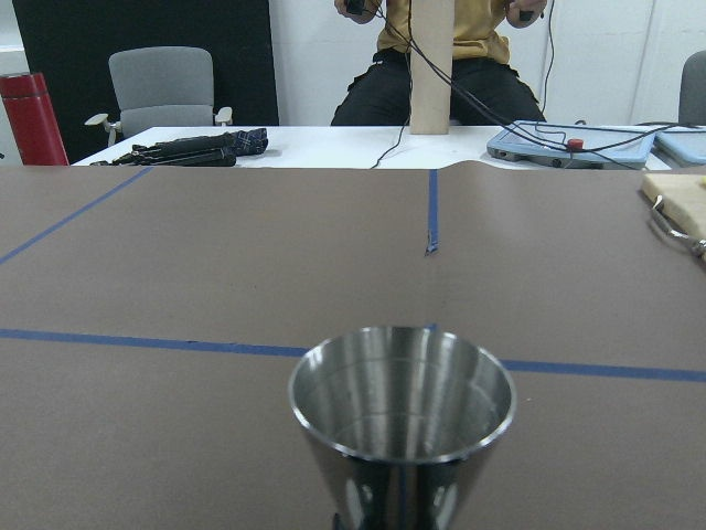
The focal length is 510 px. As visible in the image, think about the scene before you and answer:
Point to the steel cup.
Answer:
(403, 410)

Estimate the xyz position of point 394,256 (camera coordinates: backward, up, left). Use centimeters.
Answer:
(-46.7, 1.0, -3.7)

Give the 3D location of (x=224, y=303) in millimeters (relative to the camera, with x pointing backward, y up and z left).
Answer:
(-408, -28, 103)

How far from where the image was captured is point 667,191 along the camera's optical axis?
53.4 centimetres

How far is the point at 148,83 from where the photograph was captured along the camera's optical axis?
2.268 m

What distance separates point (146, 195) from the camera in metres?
0.634

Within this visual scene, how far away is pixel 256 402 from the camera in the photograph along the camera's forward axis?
0.307 m

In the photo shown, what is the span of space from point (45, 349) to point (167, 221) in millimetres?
227

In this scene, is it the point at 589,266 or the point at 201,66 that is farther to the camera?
the point at 201,66

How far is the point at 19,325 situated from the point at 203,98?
2128 mm

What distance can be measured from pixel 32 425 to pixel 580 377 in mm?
328

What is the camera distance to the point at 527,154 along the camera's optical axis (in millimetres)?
1006

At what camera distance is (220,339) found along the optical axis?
0.365 meters

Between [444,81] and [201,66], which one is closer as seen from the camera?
[444,81]

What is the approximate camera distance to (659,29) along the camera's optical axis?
2.212 metres

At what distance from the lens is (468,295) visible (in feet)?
1.330

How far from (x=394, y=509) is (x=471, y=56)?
1558 millimetres

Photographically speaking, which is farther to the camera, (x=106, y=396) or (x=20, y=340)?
(x=20, y=340)
